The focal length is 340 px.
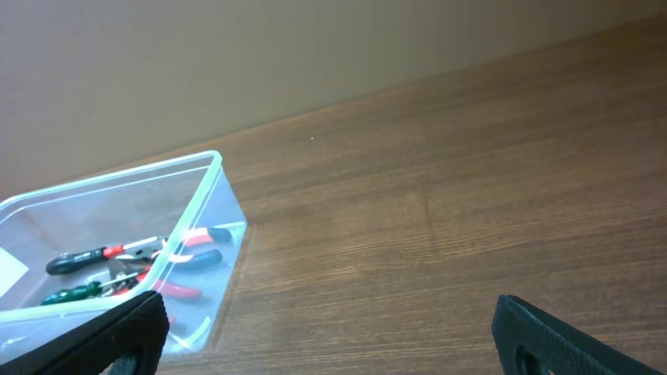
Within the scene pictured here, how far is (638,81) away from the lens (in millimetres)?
414

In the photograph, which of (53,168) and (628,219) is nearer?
(628,219)

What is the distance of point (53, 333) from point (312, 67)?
486mm

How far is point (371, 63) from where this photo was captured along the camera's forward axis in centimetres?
57.4

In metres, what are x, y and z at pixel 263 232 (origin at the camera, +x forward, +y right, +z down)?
(0.387, -0.077, 0.053)

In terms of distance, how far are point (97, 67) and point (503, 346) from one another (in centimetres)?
69.5

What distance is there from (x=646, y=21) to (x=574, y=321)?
0.574 metres

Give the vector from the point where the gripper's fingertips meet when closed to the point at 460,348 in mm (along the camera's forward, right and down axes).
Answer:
(137, 90, 77)

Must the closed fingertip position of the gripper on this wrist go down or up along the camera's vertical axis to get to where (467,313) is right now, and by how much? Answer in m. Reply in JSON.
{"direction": "down", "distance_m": 0.059}

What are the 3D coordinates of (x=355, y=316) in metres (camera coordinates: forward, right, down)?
(0.273, 0.021, 0.105)

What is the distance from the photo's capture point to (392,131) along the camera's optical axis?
1.586 feet

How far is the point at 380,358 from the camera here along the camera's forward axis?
0.792 ft

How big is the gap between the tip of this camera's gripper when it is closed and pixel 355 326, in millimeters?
188

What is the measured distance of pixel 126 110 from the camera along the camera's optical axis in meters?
0.616

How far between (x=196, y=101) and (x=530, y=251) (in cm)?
56.5

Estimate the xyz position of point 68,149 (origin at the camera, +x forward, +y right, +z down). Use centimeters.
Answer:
(66.3, -51.9, -7.3)

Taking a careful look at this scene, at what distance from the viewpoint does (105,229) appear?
1.438 feet

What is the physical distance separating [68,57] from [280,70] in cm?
35.3

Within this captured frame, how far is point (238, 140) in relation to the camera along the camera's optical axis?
60.9 centimetres

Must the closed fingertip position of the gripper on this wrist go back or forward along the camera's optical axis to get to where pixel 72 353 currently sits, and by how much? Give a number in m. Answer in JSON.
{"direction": "back", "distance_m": 0.033}

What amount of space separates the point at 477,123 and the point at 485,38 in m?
0.208

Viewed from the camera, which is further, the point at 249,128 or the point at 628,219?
the point at 249,128

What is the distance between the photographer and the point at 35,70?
0.568 meters

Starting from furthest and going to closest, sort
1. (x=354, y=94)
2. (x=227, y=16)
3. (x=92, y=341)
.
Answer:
(x=354, y=94) → (x=227, y=16) → (x=92, y=341)

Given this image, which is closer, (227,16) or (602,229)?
(602,229)

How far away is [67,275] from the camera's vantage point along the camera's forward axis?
427 millimetres

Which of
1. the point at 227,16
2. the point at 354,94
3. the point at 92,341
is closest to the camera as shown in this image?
the point at 92,341
